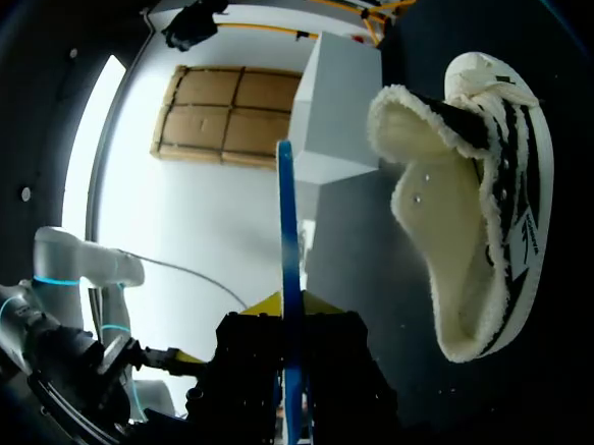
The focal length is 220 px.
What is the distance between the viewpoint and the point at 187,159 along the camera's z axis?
138.7 centimetres

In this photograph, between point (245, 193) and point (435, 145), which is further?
point (245, 193)

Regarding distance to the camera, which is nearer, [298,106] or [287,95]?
[298,106]

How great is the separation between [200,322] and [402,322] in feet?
5.558

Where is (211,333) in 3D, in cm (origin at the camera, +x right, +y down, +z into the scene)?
(-69.8, 92.0, 151.2)

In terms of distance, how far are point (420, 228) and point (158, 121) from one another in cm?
178.3

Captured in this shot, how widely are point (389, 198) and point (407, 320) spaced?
186 mm

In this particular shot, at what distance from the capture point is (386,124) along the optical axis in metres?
0.112

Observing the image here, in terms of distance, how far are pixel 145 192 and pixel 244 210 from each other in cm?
82.4

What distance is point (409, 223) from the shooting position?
137mm

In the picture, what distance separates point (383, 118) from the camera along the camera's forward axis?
0.360 ft

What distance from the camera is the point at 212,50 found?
136.5 cm

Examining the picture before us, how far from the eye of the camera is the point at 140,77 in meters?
1.265

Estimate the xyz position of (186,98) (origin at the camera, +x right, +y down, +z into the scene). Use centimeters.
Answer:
(-84.3, -94.9, 130.0)

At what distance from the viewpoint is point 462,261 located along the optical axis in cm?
13.3

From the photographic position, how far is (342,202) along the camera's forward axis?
51.9 cm

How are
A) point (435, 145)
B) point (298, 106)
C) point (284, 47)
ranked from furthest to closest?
point (284, 47), point (298, 106), point (435, 145)
